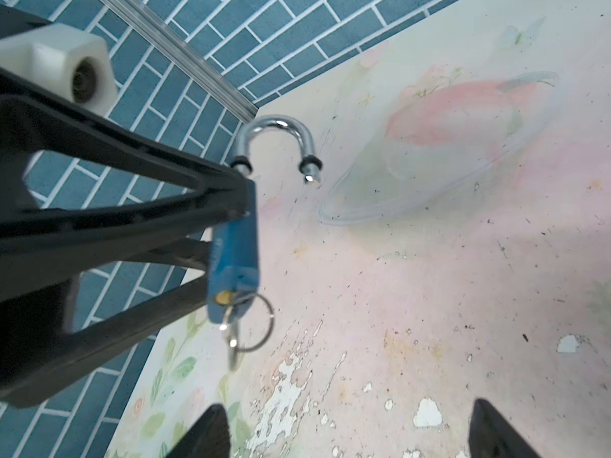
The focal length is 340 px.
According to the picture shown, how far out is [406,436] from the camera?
0.239 metres

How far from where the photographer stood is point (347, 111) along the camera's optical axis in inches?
19.38

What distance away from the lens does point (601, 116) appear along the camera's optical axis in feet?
0.771

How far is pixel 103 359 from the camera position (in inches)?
4.65

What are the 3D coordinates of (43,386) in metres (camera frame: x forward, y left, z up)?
(0.111, 0.075, -0.043)

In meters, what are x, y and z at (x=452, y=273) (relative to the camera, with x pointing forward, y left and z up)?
(0.267, -0.119, -0.034)

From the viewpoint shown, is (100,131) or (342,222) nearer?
(100,131)

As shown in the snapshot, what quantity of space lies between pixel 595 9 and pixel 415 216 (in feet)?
0.768

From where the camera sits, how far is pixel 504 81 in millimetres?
315

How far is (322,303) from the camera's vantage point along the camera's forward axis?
35.5 cm

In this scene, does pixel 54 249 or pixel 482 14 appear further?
pixel 482 14

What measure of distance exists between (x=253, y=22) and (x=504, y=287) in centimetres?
56.0

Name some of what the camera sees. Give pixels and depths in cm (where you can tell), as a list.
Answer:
- key (238,300): 11.6 cm
- blue lock (236,251): 11.4 cm
- shackle (276,135)

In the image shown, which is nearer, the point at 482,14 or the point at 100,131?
the point at 100,131

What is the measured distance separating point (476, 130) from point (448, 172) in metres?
0.047

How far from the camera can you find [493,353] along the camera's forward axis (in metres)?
0.220

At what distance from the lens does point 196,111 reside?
725 mm

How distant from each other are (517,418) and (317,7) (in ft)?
1.797
